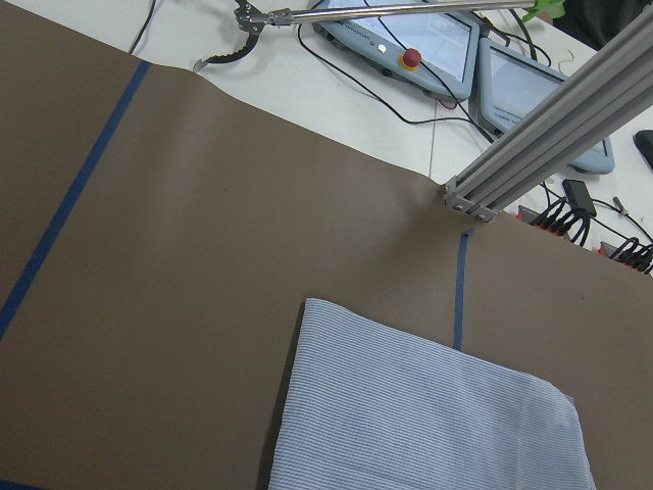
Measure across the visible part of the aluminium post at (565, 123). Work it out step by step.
True span ≈ 6.6 cm
Edge pixels: (544, 99), (588, 149)
Span in the image = √((588 - 544)² + (149 - 99)²) = 67 px
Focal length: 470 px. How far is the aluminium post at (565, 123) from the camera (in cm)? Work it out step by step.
Distance from the camera = focal length × true span / span in the image = 470 × 6.6 / 67 = 46.3 cm
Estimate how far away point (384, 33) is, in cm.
78.7
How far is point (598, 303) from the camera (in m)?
0.604
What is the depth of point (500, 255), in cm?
57.3
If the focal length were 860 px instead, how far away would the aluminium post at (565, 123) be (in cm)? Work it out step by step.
Distance from the camera = focal length × true span / span in the image = 860 × 6.6 / 67 = 84.7 cm
